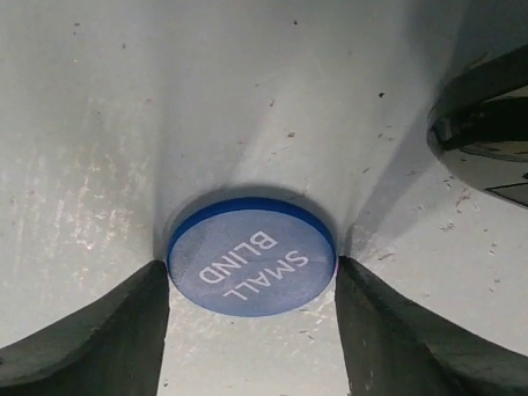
The estimated width of the blue SMALL BLIND button is 5 cm.
The blue SMALL BLIND button has a depth from the camera of 14 cm.
